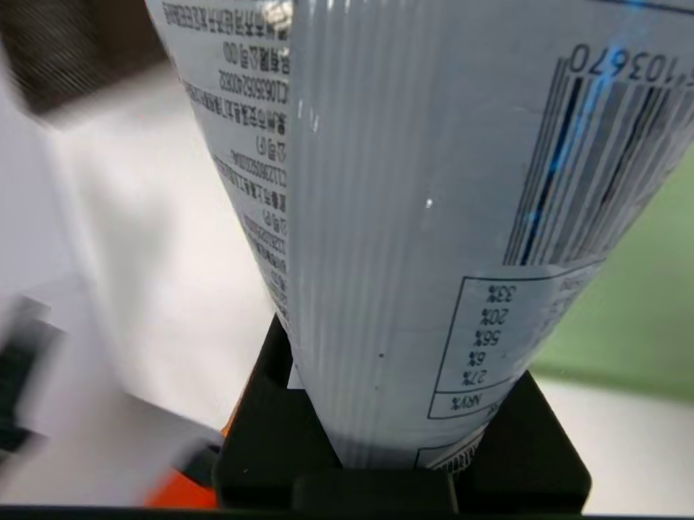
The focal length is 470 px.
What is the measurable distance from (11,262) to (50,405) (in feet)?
0.711

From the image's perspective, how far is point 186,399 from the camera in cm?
62.1

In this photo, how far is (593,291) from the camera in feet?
0.925

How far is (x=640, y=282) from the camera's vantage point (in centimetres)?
26.5

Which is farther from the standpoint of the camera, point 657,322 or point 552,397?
point 552,397

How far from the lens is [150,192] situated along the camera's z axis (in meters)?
0.530

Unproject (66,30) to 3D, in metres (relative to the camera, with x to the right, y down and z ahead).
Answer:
(-0.287, -0.235, 0.468)

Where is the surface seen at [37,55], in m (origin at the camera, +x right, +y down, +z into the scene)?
(-0.308, -0.203, 0.454)

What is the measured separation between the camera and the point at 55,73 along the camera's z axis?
0.463m

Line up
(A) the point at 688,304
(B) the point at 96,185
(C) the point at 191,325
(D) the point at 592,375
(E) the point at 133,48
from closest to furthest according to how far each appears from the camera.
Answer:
1. (A) the point at 688,304
2. (D) the point at 592,375
3. (E) the point at 133,48
4. (C) the point at 191,325
5. (B) the point at 96,185

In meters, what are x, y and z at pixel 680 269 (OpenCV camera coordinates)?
(0.177, 0.005, 0.252)

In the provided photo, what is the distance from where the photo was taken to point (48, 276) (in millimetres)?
669

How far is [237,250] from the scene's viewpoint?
46.7cm

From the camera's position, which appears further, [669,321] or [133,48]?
[133,48]

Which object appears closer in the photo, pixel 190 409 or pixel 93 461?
pixel 190 409

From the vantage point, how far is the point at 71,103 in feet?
1.263

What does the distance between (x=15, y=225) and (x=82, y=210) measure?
9.1 centimetres

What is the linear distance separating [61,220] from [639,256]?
726 millimetres

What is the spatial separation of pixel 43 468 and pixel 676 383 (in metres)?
0.779

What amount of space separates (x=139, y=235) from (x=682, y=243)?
541 millimetres

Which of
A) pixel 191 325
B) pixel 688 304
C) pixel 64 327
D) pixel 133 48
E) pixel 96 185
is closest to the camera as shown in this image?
pixel 688 304

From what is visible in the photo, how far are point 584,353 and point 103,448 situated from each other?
28.97 inches

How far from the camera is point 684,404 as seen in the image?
27.0 centimetres
